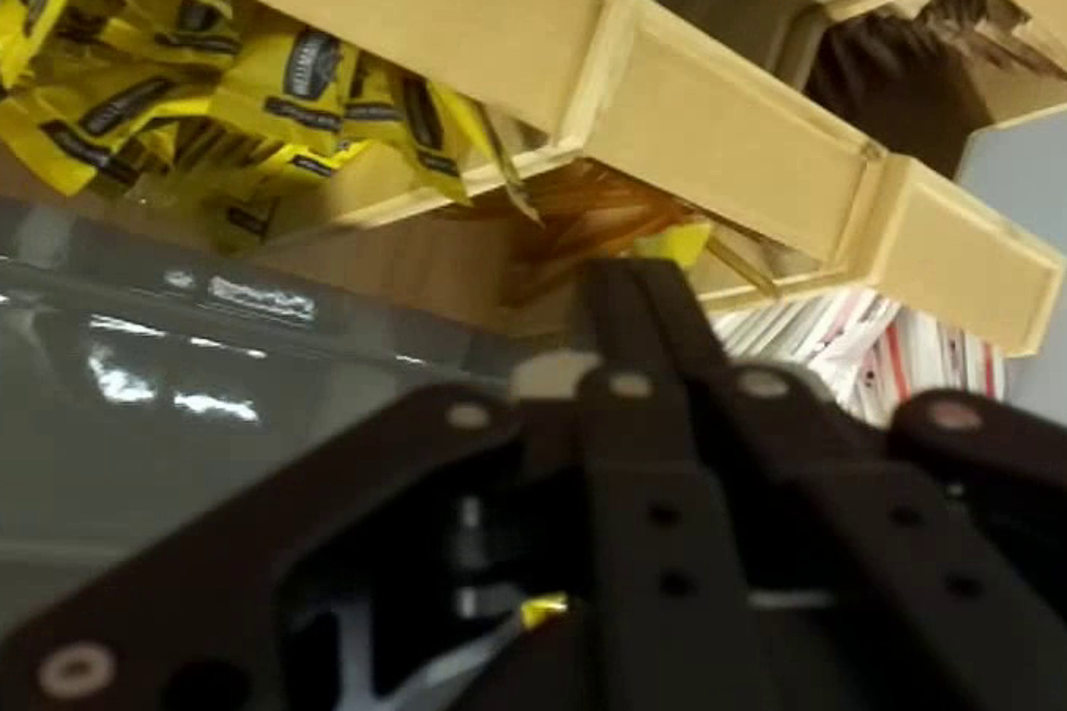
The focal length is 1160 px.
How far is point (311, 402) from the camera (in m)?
0.536
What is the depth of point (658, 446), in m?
0.111
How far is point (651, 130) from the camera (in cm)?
36.8
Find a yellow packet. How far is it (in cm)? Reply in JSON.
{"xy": [276, 98], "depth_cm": 27.4}
